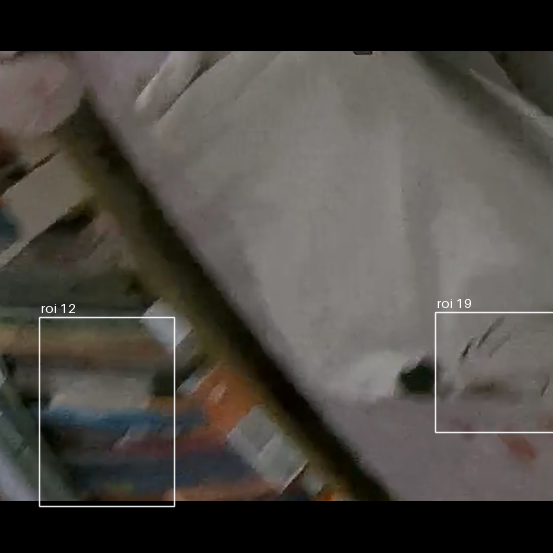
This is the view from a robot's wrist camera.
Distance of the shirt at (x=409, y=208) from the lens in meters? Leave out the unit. 0.268
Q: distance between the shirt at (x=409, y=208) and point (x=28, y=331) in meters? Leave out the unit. 0.459
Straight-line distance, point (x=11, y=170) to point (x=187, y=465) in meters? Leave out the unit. 0.348
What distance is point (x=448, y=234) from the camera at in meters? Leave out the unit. 0.259
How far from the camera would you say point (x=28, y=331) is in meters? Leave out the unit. 0.595
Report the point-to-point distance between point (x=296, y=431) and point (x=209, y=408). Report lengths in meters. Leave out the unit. 0.094
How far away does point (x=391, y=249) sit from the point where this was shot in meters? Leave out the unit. 0.300
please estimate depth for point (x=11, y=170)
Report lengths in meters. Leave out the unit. 0.562
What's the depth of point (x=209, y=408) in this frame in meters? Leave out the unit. 0.618
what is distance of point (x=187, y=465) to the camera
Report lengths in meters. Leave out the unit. 0.650
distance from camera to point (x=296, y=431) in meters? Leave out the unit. 0.639
